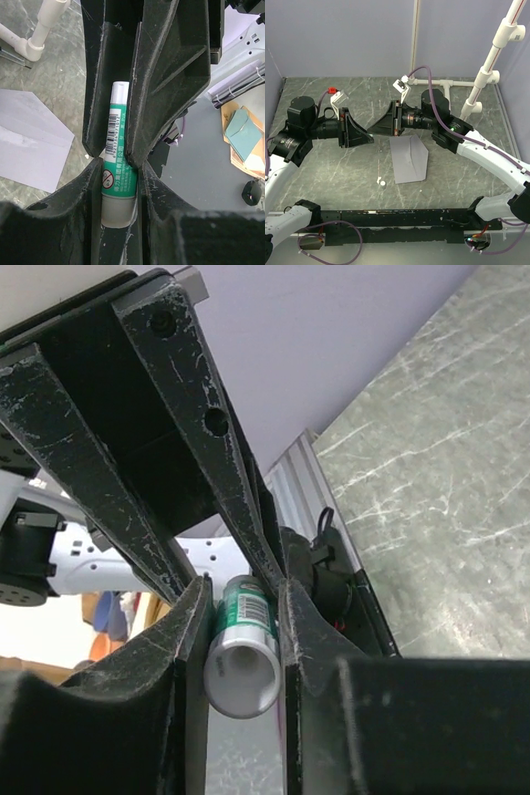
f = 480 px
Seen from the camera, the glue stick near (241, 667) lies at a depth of 12.0 centimetres.
